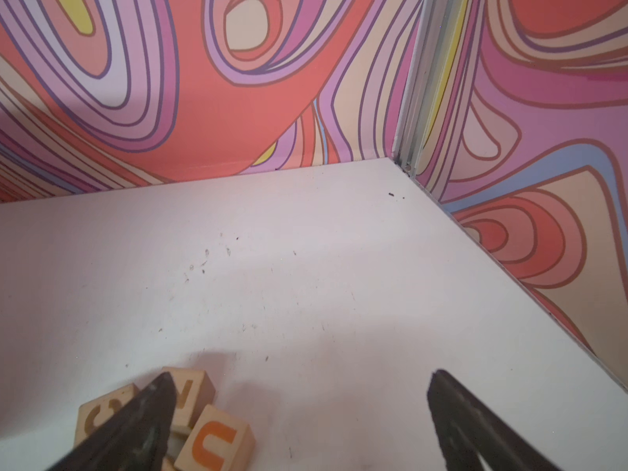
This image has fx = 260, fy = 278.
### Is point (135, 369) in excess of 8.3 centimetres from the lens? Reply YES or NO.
YES

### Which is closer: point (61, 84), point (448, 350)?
point (448, 350)

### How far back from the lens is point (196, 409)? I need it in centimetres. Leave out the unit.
15.6

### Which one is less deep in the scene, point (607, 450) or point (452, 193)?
point (607, 450)

